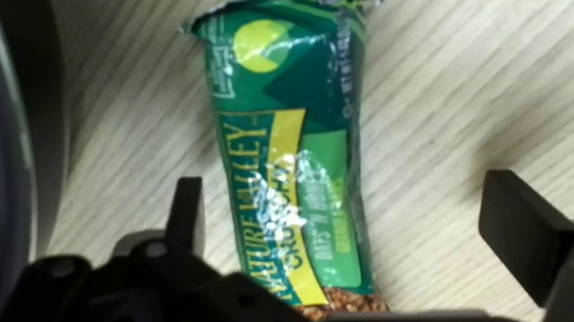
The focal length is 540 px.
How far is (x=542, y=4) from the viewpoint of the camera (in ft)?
0.51

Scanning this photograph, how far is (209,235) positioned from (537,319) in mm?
121

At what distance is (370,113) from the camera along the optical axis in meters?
0.17

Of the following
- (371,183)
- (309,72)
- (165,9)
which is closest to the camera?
(309,72)

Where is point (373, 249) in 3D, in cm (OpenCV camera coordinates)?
(3.0, 3.1, 19.3)

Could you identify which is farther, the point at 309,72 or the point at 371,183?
the point at 371,183

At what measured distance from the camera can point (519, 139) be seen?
17.4 centimetres

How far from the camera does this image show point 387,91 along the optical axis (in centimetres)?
16.8

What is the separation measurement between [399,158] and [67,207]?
0.12m

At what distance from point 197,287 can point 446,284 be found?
0.408ft

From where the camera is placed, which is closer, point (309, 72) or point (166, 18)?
point (309, 72)

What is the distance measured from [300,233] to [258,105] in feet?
0.13

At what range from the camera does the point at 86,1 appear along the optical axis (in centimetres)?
15.9

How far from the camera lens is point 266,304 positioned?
9.4cm

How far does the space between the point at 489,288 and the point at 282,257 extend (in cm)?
8.4

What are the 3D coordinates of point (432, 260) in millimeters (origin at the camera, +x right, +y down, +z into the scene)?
(50, 34, 194)

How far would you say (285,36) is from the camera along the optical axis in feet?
0.44

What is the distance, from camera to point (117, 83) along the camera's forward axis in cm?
17.0

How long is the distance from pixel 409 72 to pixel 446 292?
0.08 meters

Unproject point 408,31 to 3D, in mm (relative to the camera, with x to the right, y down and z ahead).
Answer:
(35, -38, 160)

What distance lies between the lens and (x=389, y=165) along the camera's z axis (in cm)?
17.9

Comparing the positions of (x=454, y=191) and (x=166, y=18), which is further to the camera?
(x=454, y=191)

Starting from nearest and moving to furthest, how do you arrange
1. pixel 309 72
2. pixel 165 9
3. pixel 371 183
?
pixel 309 72 → pixel 165 9 → pixel 371 183
